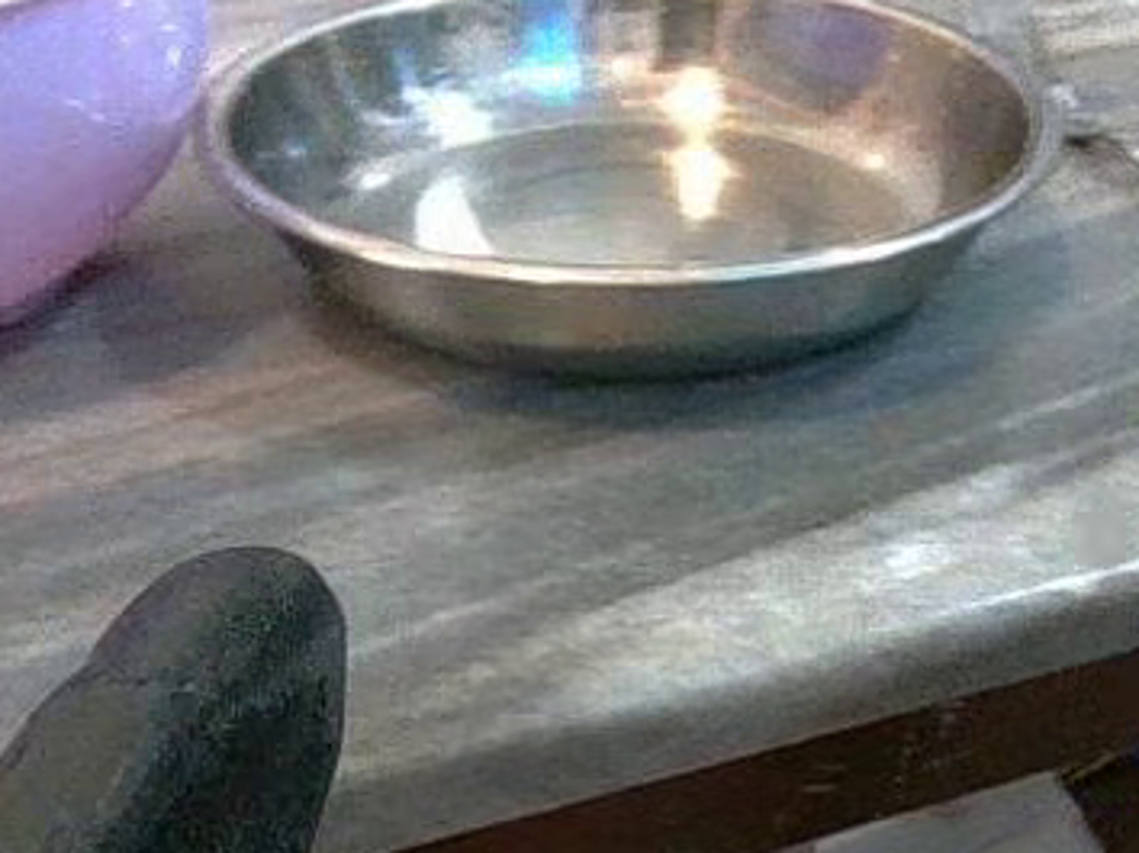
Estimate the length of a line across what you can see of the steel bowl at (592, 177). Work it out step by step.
Physical size: about 13.7 cm
Endpoints: (217, 177), (1037, 177)
Apparent size = 1037 - 217 = 820 px
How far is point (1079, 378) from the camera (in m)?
0.226
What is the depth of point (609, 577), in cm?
18.5
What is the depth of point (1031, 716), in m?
0.198
